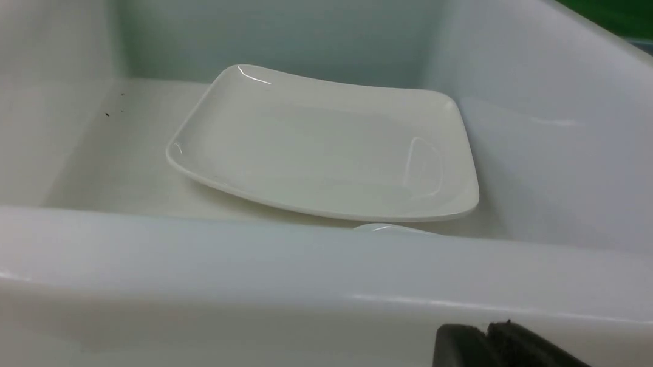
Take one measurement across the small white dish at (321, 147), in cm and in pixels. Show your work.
Actual span ~ 24.6 cm
Edge pixels: (181, 126), (474, 167)
Span in the image = sqrt((474 - 181)**2 + (167 - 126)**2) = 296 px
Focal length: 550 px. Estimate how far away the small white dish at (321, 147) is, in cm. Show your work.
Distance = focal length * actual span / span in the image = 550 * 24.6 / 296 = 45.7 cm
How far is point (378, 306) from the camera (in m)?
0.129
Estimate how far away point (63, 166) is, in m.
0.428
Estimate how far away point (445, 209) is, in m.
0.411
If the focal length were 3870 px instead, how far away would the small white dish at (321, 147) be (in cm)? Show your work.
Distance = focal length * actual span / span in the image = 3870 * 24.6 / 296 = 321.6 cm
